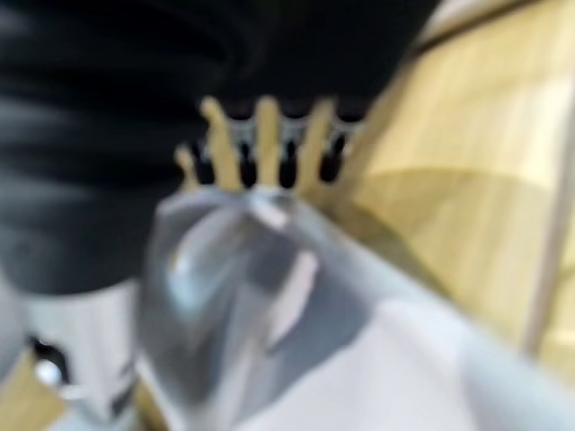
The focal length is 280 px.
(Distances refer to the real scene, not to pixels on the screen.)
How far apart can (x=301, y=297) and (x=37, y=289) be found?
115 mm

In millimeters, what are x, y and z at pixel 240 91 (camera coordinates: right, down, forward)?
(-9, -37, 76)

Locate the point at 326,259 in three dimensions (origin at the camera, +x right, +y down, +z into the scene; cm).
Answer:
(2.9, 1.6, 15.6)

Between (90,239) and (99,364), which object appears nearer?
(90,239)

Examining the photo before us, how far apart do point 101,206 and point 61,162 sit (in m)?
0.011

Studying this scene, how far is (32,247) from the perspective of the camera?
2.43 inches

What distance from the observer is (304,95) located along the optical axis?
0.079 metres

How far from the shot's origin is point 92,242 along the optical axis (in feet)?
0.218

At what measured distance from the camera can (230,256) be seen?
0.178 metres

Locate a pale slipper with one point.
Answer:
[314, 349]

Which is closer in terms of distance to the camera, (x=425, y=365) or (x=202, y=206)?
(x=425, y=365)

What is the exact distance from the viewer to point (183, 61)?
0.050 metres

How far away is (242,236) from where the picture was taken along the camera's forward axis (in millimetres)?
180

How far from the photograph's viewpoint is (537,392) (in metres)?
0.101

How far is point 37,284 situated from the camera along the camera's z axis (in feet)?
0.222

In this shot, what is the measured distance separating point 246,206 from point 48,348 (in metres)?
0.116

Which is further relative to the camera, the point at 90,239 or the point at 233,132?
the point at 233,132
